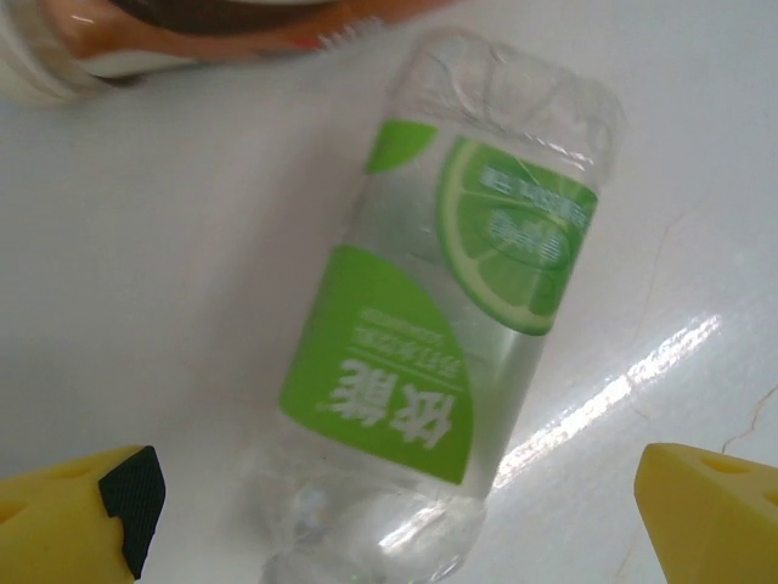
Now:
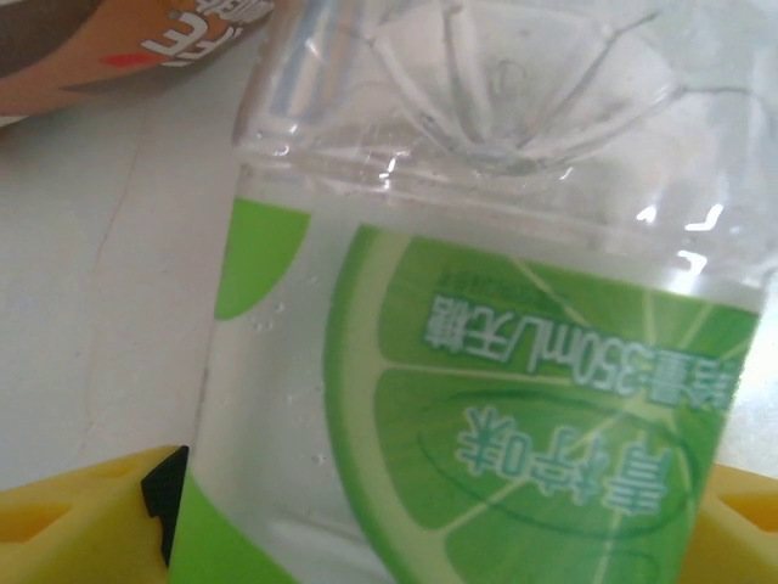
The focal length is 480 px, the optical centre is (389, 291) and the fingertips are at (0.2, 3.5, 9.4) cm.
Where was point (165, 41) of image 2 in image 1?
[328, 36]
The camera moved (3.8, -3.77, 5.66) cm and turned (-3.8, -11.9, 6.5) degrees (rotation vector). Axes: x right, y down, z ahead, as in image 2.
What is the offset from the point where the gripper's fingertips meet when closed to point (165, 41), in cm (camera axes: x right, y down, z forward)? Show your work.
Match in image 1: (328, 36)
Lens distortion: small
Without the rotation = (328, 36) rotated by (3.8, 11.9, -6.5) degrees = (396, 0)
Parallax in x = 396 - 165 = 231 px
Pixels from centre = 396 - 389 = 7 px
Depth = (focal length * move right - pixels from centre * move ahead) / parallax = (480 * 3.8 - 7 * 5.66) / 231 = (1824 - 39.62) / 231 = 1784.38 / 231 = 7.7 cm
Right of the camera = (x - centre x) * depth / focal length = (165 - 389) * 7.7 / 480 = -3.6 cm
Down from the camera = (y - centre y) * depth / focal length = (41 - 291) * 7.7 / 480 = -4.0 cm
Offset = (right, down, depth) - fingertips = (-3.6, -4.0, 7.7) - (0.2, 3.5, 9.4) = (-3.8, -7.5, -1.7) cm
Between the fingers? no
